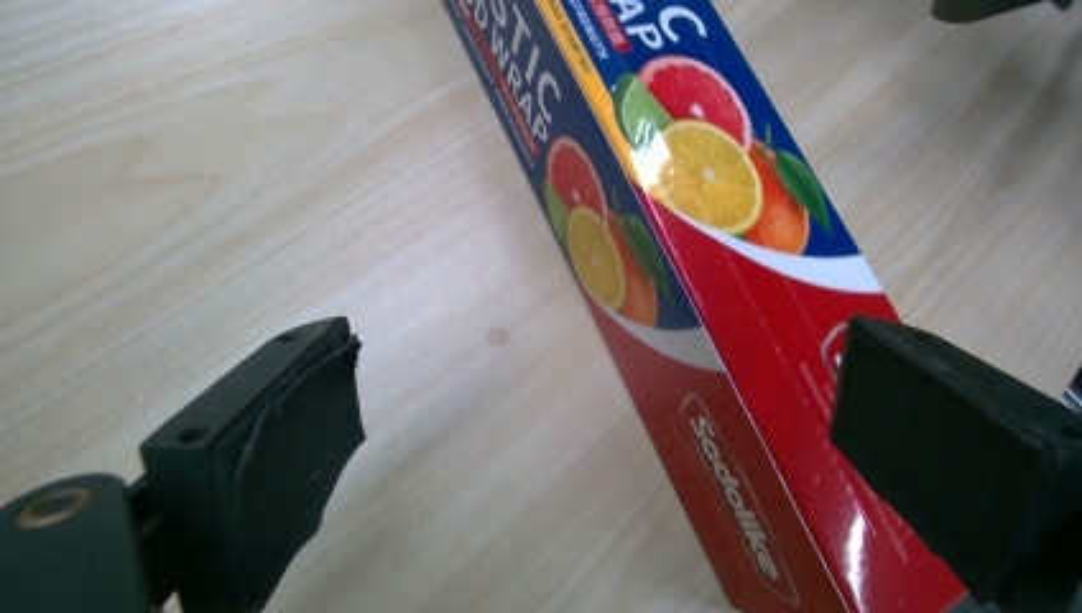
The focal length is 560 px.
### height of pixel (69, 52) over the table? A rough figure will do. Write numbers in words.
Zero millimetres

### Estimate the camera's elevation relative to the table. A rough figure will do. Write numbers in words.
One hundred fifty-eight millimetres

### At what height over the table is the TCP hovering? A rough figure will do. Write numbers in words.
Fifty-four millimetres

